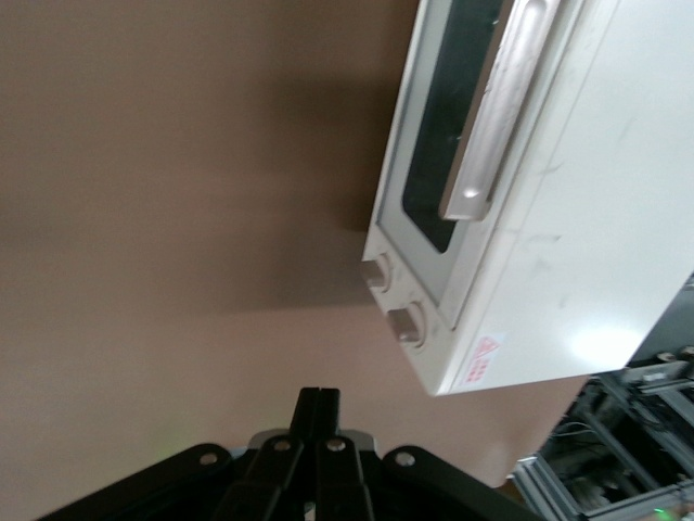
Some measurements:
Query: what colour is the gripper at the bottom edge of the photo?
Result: the gripper is black.
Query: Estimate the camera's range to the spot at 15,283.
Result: 14.6 inches.
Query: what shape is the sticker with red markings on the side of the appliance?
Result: the sticker is rectangular.
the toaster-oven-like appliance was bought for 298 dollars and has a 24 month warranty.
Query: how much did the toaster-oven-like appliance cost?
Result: it cost 298 dollars.
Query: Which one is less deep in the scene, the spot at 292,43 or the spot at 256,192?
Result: The spot at 292,43.
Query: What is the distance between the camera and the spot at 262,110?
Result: 14.1 inches.
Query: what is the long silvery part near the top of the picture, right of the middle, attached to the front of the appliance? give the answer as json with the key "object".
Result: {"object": "door handle"}
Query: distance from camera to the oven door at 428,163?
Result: 12.7 inches.
